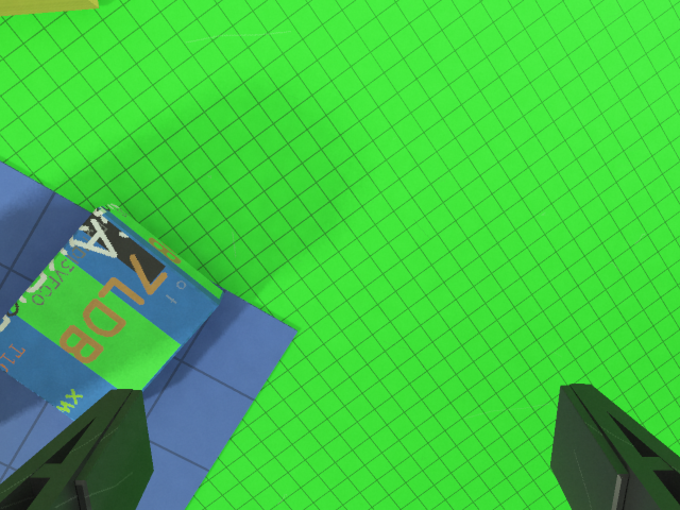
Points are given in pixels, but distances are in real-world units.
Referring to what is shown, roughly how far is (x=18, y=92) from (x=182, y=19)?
6.6 centimetres

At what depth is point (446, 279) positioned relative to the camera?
24.1 centimetres

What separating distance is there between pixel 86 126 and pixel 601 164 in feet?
0.677

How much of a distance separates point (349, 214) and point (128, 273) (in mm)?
87

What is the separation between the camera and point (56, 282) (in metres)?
0.204

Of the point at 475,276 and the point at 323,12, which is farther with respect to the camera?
the point at 475,276

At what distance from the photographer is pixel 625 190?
242mm

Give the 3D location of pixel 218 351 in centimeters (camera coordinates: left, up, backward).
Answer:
(5.0, -3.9, -23.6)

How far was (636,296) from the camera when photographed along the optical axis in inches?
9.87

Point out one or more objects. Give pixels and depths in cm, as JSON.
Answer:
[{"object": "box", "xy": [101, 315], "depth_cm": 20.7}]

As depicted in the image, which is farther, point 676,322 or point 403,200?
point 676,322

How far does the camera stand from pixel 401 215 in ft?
0.769

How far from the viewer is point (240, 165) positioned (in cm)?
22.5

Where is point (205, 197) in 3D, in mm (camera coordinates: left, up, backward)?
(53, 23, -226)

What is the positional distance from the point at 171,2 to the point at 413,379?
17.8 cm

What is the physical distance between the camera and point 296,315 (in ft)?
0.780

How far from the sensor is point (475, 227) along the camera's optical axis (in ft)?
0.782
